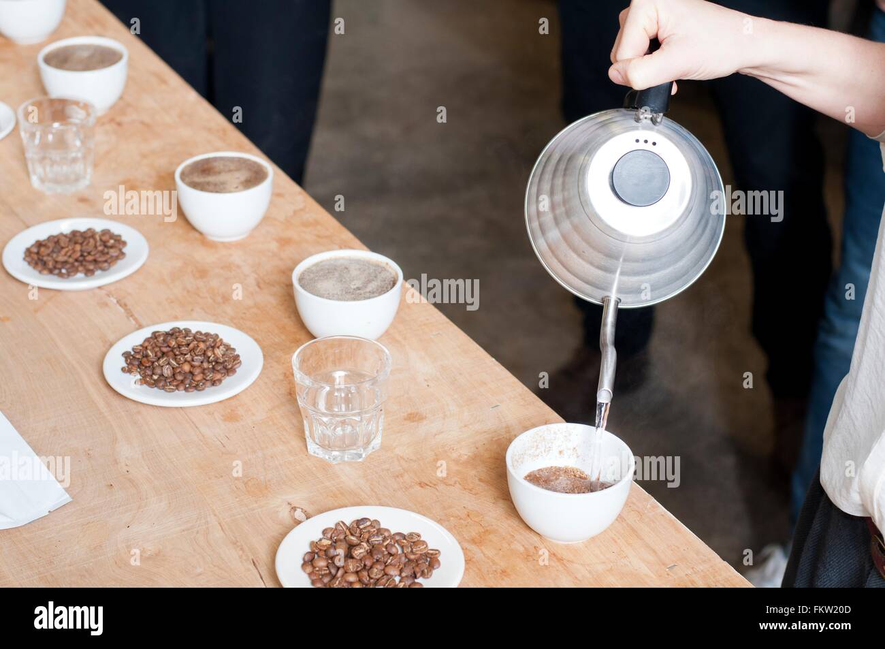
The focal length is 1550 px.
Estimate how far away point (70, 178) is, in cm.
166.1
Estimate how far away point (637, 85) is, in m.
1.182
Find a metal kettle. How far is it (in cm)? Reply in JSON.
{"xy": [624, 213], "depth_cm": 116.7}
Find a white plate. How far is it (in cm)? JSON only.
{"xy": [389, 522], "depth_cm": 121.9}
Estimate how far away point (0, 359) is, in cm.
138.1
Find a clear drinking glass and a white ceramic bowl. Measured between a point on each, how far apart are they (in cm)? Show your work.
Clear drinking glass: pixel (342, 395), depth ≈ 130.4 cm
White ceramic bowl: pixel (567, 504), depth ≈ 118.6 cm
Gap across the image ≈ 19.7 cm
Depth gap = 130.4 − 118.6 = 11.8 cm
Total distance = √(gap across the image² + depth gap²) = √(19.7² + 11.8²) = 23.0 cm
